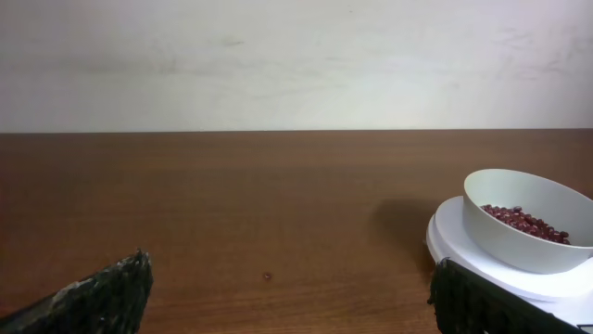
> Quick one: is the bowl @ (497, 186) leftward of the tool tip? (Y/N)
N
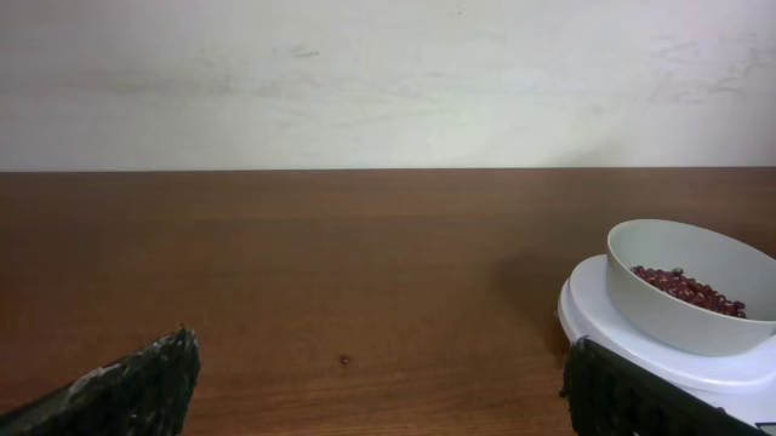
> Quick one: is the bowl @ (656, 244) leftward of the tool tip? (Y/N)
N
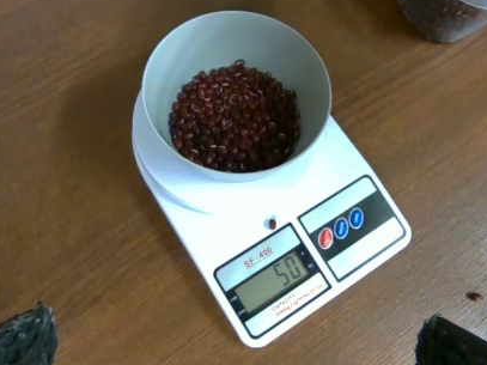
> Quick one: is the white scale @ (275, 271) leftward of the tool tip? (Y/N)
N
